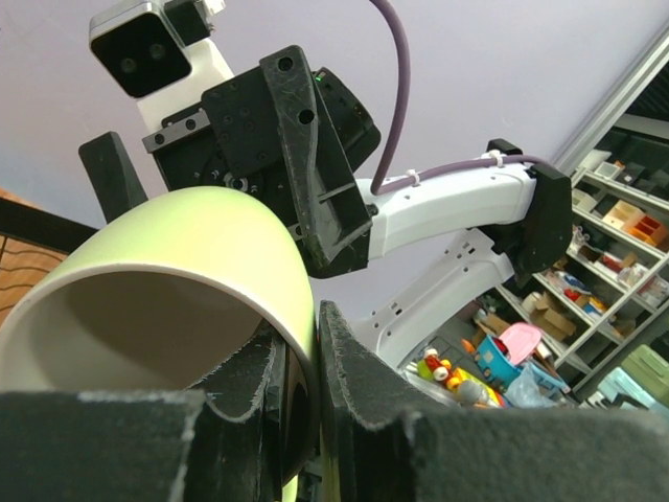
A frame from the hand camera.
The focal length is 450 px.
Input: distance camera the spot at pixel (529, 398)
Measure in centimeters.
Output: Approximately 371.9 centimeters
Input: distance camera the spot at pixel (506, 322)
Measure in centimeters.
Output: Approximately 471.1 centimeters
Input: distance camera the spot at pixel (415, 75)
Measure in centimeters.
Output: Approximately 73.6 centimeters
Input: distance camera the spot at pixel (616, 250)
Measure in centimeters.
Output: Approximately 445.3 centimeters
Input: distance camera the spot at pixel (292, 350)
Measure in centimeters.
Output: Approximately 9.8 centimeters
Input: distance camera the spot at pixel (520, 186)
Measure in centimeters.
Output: Approximately 43.5 centimeters
